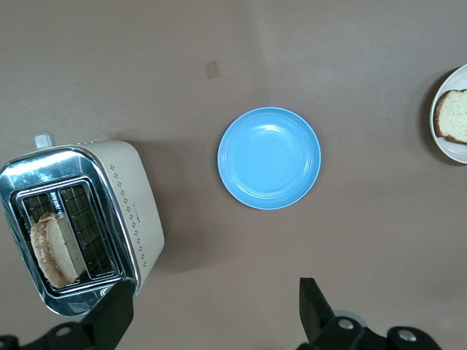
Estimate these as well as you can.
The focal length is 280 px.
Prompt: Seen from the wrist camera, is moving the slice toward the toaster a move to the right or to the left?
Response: left

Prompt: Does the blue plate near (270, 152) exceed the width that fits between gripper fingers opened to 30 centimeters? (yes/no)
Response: No.

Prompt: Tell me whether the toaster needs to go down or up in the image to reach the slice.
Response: up

